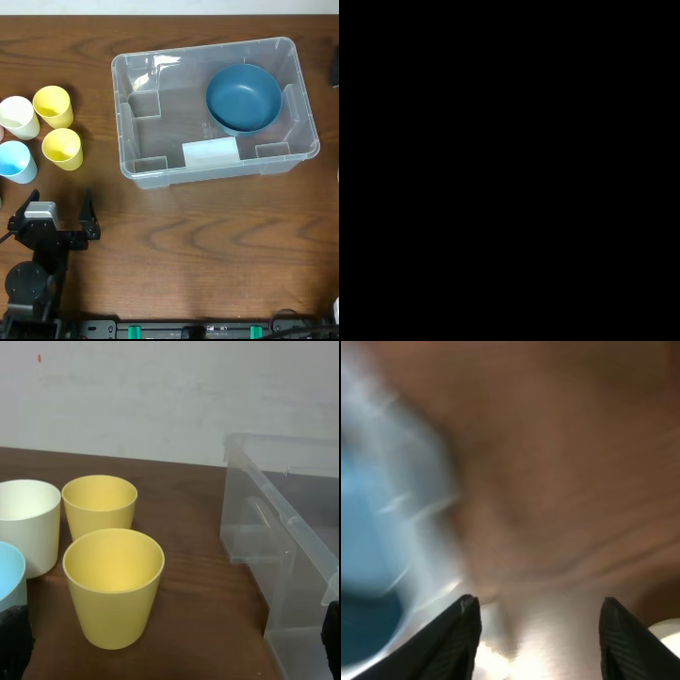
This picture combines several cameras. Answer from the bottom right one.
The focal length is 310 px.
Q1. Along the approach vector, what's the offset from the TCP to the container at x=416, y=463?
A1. 7.8 in more.

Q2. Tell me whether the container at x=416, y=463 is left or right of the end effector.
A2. Easy: left.

